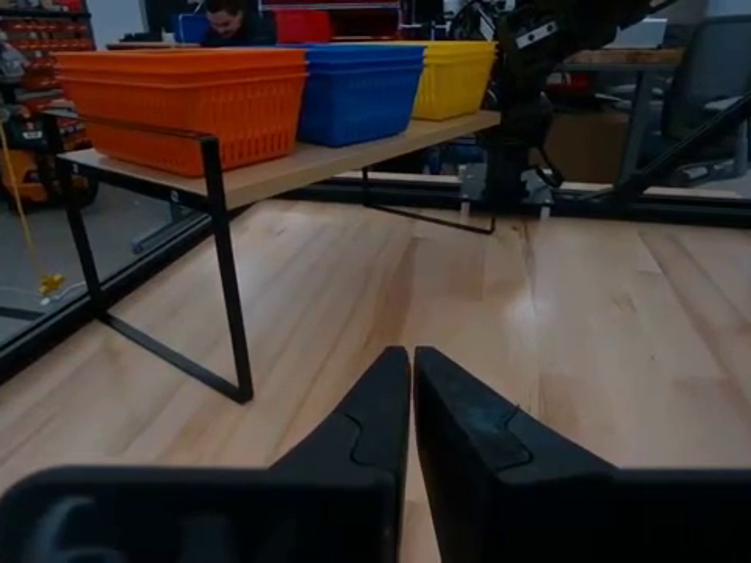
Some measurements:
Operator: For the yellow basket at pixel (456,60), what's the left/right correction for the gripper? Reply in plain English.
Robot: To line the gripper up with the yellow basket at pixel (456,60), it needs to move 69 millimetres right.
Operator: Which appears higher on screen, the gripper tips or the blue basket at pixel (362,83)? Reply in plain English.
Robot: The blue basket at pixel (362,83) is higher in the 2D image.
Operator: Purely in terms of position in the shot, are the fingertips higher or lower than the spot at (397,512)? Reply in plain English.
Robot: In the shot, the fingertips appear higher than the spot at (397,512).
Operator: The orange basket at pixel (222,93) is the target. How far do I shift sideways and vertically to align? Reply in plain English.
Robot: The in-plane displacement between the gripper axis and the orange basket at pixel (222,93) amounts to 101 millimetres left and 61 millimetres up.
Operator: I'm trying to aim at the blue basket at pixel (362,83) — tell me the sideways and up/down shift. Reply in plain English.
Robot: The sideways and vertical offset from the gripper's axis to the blue basket at pixel (362,83) is 18 millimetres left and 69 millimetres up.
